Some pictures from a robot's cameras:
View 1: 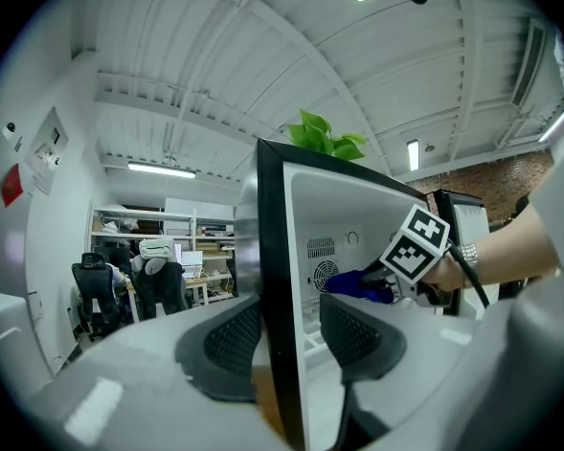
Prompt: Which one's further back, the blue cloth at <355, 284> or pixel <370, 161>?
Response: pixel <370, 161>

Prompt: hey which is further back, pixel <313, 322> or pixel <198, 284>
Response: pixel <198, 284>

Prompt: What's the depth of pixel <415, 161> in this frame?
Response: 6.6 ft

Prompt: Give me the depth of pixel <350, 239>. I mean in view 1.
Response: 1.3 ft

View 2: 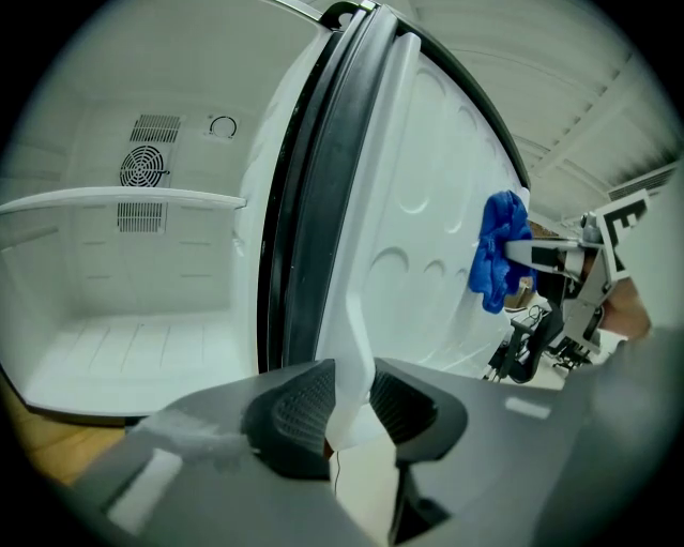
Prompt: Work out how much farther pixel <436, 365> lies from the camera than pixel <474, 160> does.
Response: 0.3 ft

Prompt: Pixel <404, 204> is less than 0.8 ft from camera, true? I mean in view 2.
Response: yes

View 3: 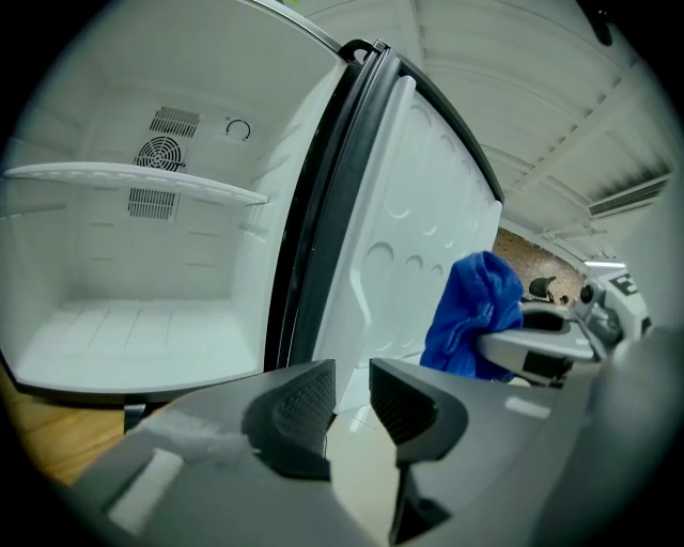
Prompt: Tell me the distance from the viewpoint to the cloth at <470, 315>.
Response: 0.3 ft

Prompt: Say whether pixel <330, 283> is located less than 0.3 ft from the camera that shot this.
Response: no

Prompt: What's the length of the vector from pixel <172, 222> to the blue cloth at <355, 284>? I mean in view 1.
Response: 12.5 ft

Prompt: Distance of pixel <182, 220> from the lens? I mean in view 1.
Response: 9.9 ft

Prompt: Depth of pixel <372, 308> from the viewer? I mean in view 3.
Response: 0.6 ft

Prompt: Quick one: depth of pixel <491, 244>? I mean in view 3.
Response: 1.1 ft

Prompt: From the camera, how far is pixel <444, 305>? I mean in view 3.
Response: 0.4 ft

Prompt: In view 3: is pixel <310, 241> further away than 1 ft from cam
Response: no

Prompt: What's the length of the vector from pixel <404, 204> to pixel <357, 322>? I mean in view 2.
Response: 0.3 ft

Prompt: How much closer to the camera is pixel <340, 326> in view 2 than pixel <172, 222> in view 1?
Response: 9.4 ft

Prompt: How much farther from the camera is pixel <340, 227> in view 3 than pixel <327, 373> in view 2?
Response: 0.1 ft

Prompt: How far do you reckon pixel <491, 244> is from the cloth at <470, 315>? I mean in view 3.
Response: 1.2 ft

